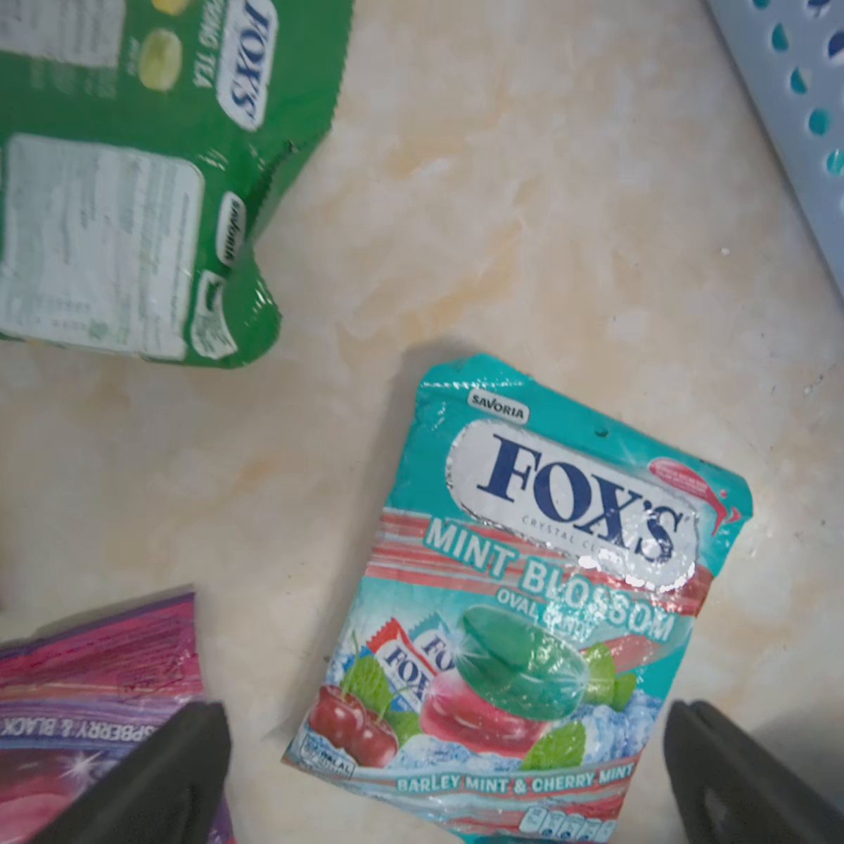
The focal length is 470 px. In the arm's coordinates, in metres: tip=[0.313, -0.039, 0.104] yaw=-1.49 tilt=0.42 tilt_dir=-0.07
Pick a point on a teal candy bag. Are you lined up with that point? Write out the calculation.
Teal candy bag: pixel (559, 532)
Going straight down, the gripper lands at: (418, 585)
Error right in the picture ~ 0.051 m
Error up in the picture ~ 0.017 m
Picture right, in the arm's axes = (cos(yaw), sin(yaw)) = (cos(-1.49), sin(-1.49)) = (0.081, -0.997)
Picture up, in the arm's axes = (-sin(yaw), cos(yaw)) = (0.997, 0.081)
Move = error right * picture right + error up * picture up = 0.051 * (0.081, -0.997) + 0.017 * (0.997, 0.081) = (0.021, -0.049) m
Target = tip + move = (0.313, -0.039) + (0.021, -0.049) = (0.334, -0.088) m
Length of the move = sqrt(0.021**2 + (-0.049)**2) = 0.053 m
Lined up (within 0.02 m)? 0.053 >= 0.02, so no
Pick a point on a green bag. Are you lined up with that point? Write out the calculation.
Green bag: pixel (24, 168)
Going straight down, the gripper lands at: (418, 585)
Error right in the picture ~ -0.119 m
Error up in the picture ~ 0.127 m
Picture right, in the arm's axes = (cos(yaw), sin(yaw)) = (cos(-1.49), sin(-1.49)) = (0.081, -0.997)
Picture up, in the arm's axes = (-sin(yaw), cos(yaw)) = (0.997, 0.081)
Move = error right * picture right + error up * picture up = -0.119 * (0.081, -0.997) + 0.127 * (0.997, 0.081) = (0.117, 0.129) m
Target = tip + move = (0.313, -0.039) + (0.117, 0.129) = (0.430, 0.090) m
Length of the move = sqrt(0.117**2 + 0.129**2) = 0.174 m
Lined up (within 0.02 m)? 0.174 >= 0.02, so no
